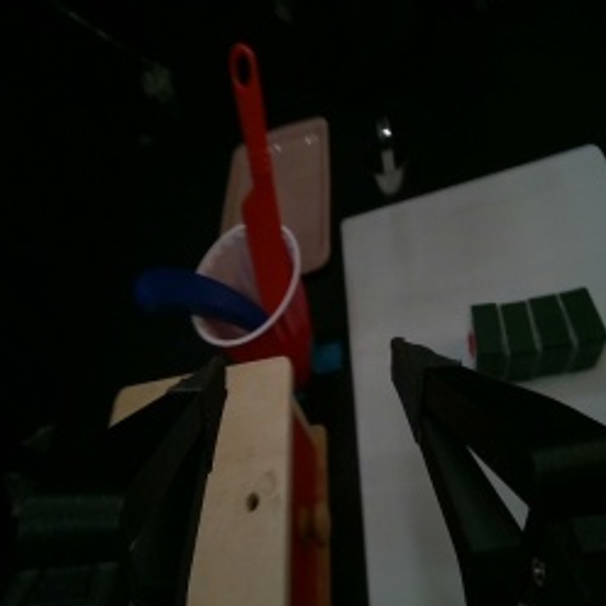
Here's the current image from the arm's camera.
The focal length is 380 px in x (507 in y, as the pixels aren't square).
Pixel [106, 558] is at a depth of 6.8 centimetres.
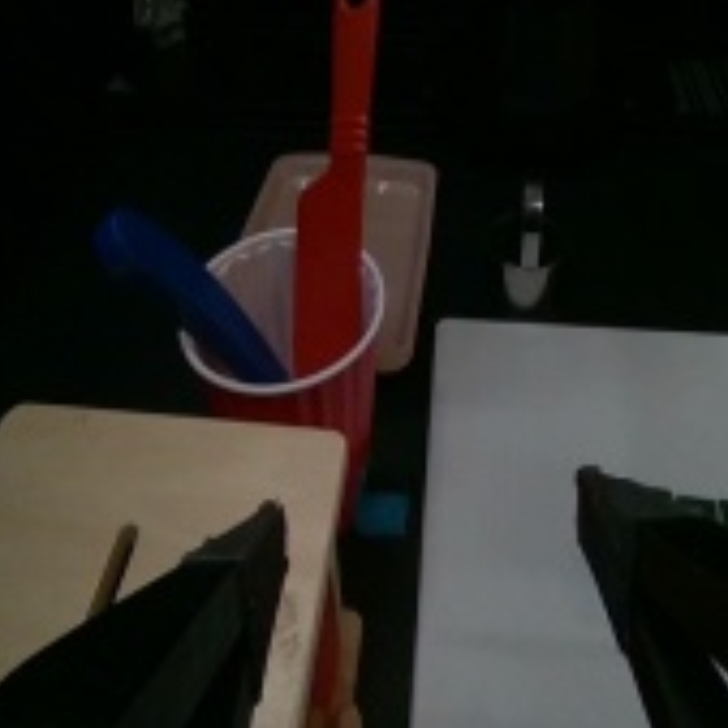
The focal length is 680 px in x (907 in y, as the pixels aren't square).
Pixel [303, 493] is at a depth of 22.3 centimetres.
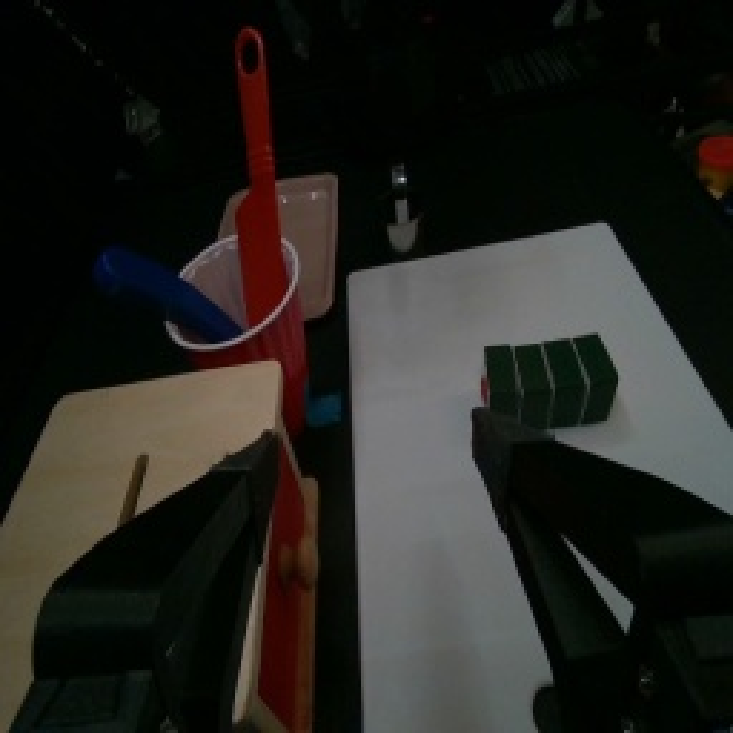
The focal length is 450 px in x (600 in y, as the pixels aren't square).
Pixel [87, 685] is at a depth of 6.8 centimetres.
